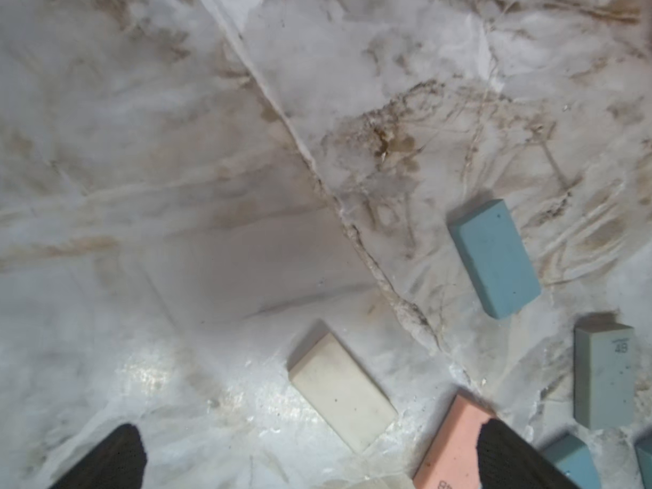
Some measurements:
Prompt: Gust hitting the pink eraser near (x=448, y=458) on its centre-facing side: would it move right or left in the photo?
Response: Right.

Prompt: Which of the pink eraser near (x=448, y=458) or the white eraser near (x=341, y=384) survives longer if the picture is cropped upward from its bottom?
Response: The white eraser.

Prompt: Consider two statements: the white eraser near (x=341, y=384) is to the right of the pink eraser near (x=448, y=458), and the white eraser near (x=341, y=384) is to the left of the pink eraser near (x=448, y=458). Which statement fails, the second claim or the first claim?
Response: The first claim.

